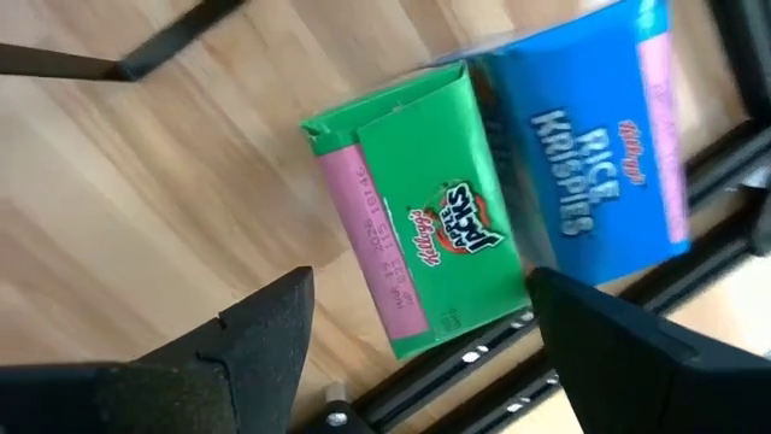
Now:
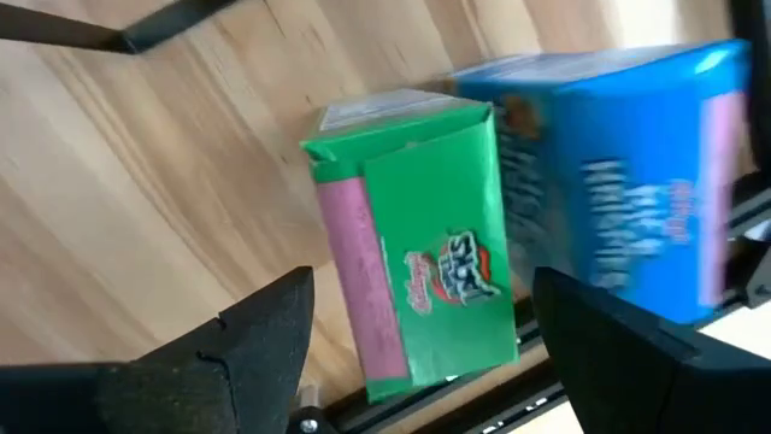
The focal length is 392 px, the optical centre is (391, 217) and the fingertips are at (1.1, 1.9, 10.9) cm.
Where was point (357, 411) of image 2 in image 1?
[387, 397]
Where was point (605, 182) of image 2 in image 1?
[555, 132]
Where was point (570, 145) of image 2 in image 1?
[518, 101]
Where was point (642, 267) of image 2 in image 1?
[605, 209]
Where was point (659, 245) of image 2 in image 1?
[616, 186]
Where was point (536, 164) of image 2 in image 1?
[501, 129]
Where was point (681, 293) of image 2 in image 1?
[647, 232]
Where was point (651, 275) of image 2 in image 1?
[615, 217]
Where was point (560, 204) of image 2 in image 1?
[522, 160]
